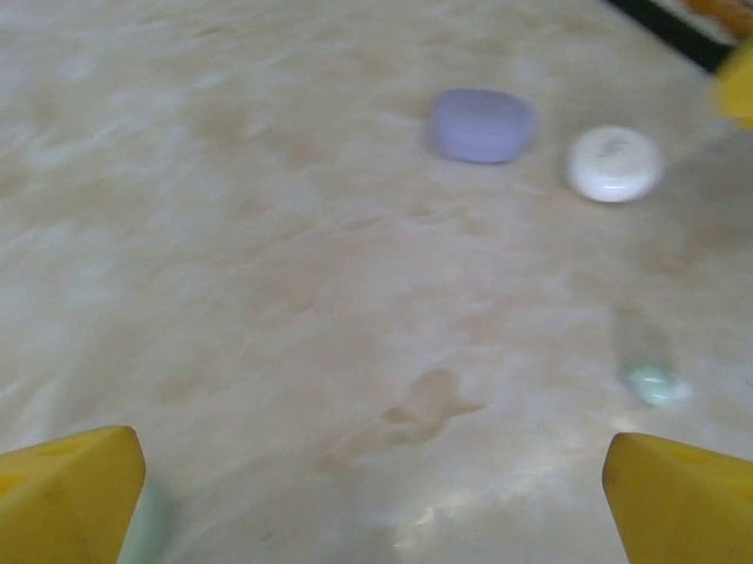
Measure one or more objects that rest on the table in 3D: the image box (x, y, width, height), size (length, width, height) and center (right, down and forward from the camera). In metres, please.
- purple soap bar: [429, 89, 108, 74], [0.059, 0.039, 0.027], [0.062, -0.090, 0.279] m

